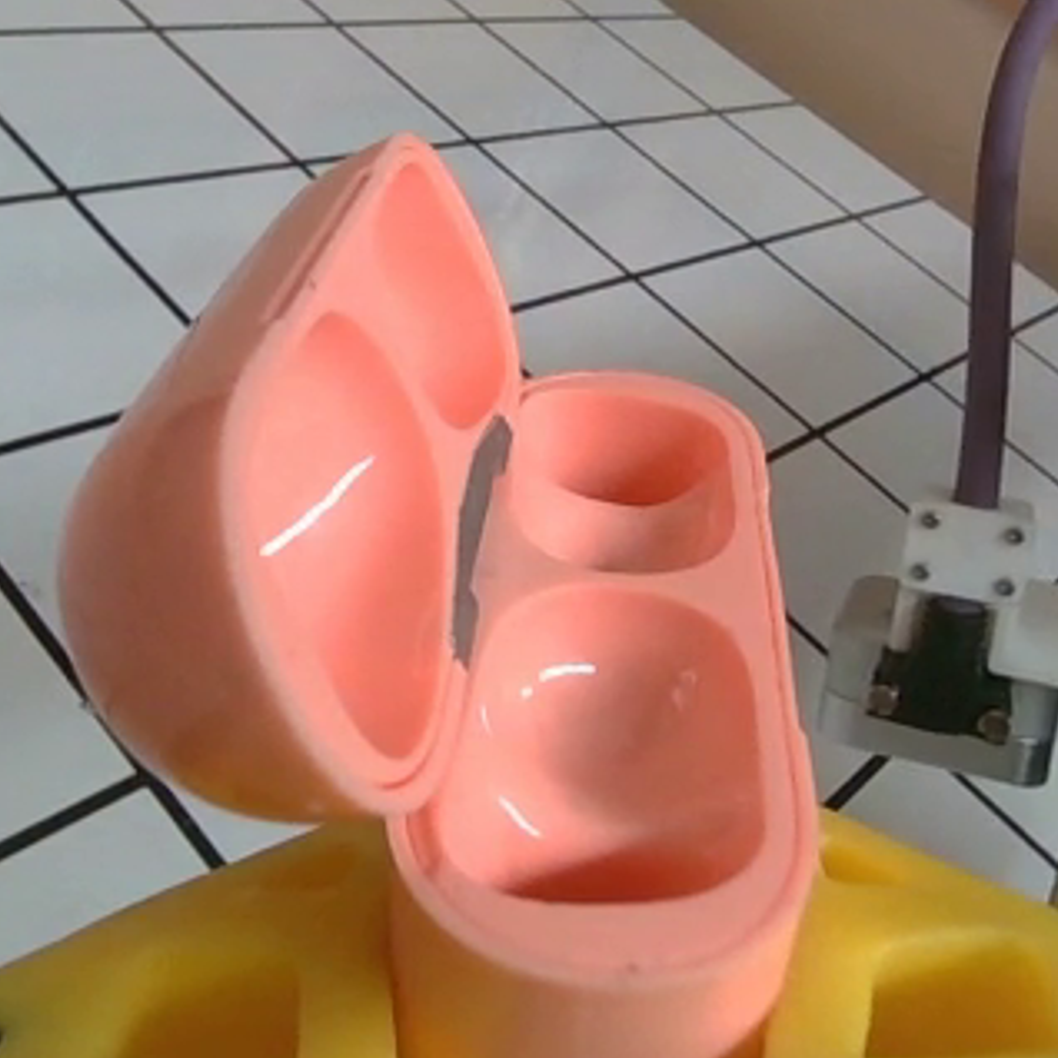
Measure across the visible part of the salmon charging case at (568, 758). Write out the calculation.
Physical size ≈ 4.5 cm
Edges: (217, 293), (764, 1017)
Size in pixels = √((764 - 217)² + (1017 - 293)²) = 907 px
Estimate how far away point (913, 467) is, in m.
0.512
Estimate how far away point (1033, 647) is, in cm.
22.1
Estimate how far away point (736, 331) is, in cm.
54.2
